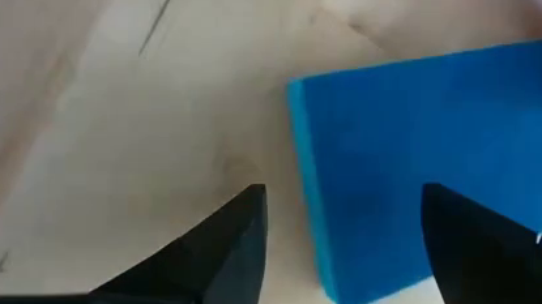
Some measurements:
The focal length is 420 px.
[request] Find a flat blue rectangular sponge and give the pixel.
[reply] (447, 163)
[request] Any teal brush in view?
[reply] No
